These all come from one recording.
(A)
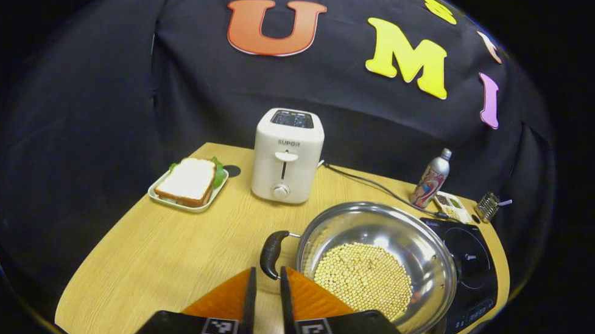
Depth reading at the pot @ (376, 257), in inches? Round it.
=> 11 inches
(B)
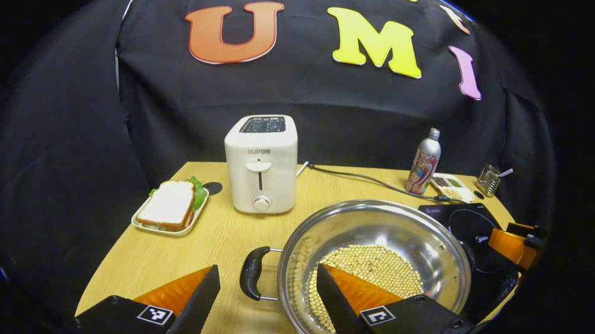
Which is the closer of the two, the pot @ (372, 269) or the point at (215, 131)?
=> the pot @ (372, 269)
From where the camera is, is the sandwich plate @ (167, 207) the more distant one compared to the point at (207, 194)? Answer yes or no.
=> no
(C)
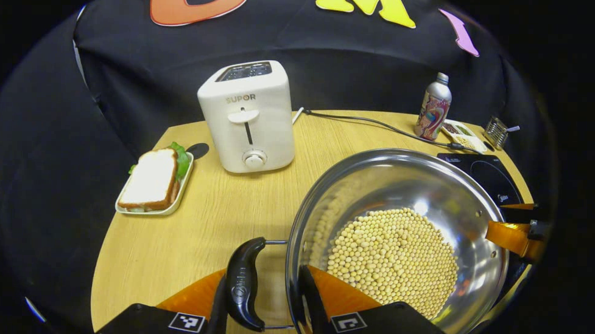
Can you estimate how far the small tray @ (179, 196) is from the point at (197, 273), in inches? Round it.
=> 5 inches
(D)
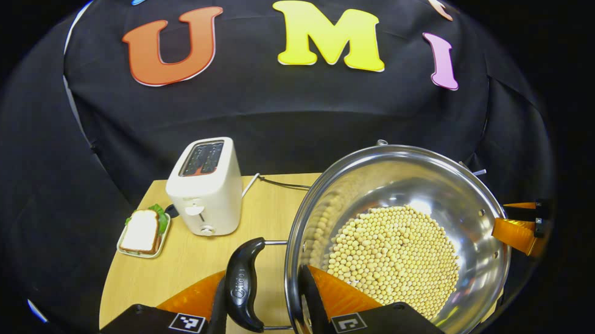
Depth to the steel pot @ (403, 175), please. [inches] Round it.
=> 8 inches
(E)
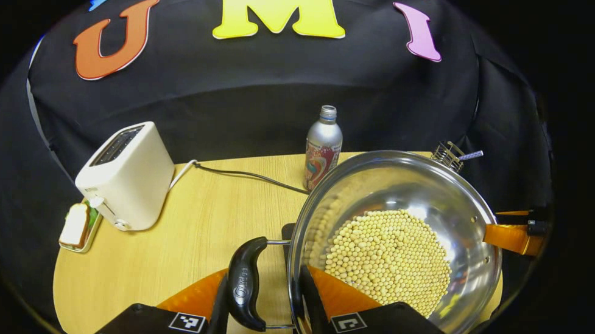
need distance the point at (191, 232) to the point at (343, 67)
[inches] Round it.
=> 23 inches
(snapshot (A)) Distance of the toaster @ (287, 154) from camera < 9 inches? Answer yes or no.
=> no
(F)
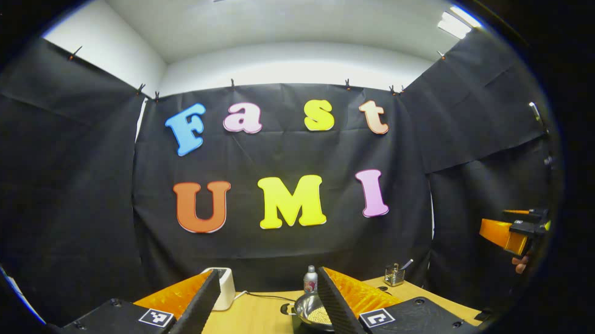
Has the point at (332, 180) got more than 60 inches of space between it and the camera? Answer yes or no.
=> no
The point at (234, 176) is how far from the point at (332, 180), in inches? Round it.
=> 21 inches
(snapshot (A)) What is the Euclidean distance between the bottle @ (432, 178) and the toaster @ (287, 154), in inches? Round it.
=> 15 inches
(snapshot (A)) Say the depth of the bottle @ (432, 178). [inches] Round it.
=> 16 inches
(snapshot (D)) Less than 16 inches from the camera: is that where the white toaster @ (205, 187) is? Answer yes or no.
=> yes
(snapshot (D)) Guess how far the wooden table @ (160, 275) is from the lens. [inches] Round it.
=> 10 inches
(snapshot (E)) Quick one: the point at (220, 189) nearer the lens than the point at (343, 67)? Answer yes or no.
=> yes
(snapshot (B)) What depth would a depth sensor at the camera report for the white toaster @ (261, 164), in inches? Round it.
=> 11 inches
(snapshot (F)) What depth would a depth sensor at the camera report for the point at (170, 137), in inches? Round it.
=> 40 inches
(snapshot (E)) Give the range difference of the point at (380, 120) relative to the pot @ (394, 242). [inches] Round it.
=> 15 inches
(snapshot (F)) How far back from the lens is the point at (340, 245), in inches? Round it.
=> 36 inches
